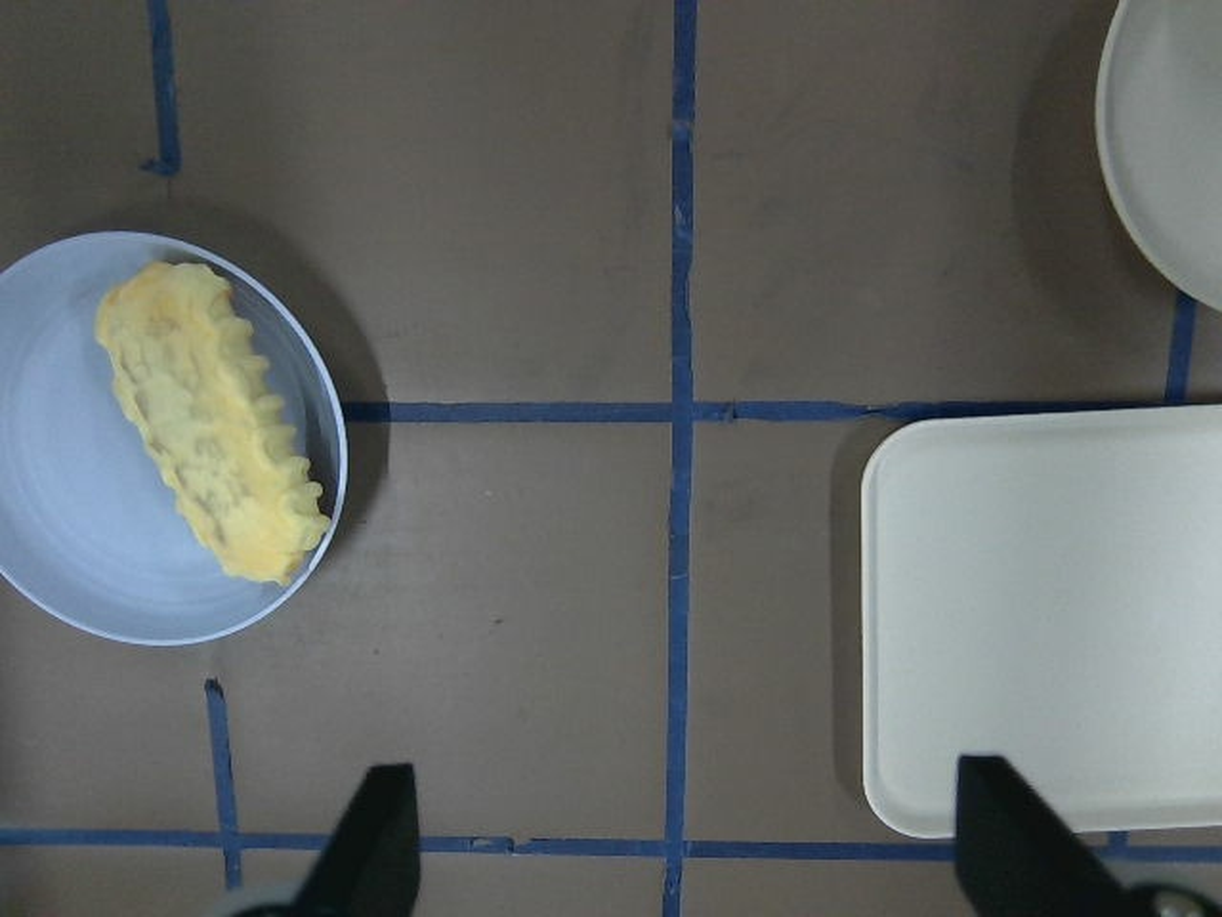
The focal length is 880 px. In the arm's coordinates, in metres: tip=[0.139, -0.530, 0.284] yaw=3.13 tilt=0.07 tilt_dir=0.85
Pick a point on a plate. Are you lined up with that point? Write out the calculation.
Plate: at (100, 549)
Where the gripper would land: (666, 492)
Error right in the image ≈ -0.295 m
Error up in the image ≈ -0.027 m
Image right, in the arm's axes = (cos(yaw), sin(yaw)) = (cos(3.13), sin(3.13)) = (-1.000, 0.012)
Image up, in the arm's axes = (-sin(yaw), cos(yaw)) = (-0.012, -1.000)
Move = error right * image right + error up * image up = -0.295 * (-1.000, 0.012) + (-0.027) * (-0.012, -1.000) = (0.295, 0.023) m
Goal = tip + move = (0.139, -0.530) + (0.295, 0.023) = (0.434, -0.507) m
Length of the move = sqrt(0.295^2 + 0.023^2) = 0.296 m
Lined up (within 0.02 m)? 0.296 >= 0.02, so no
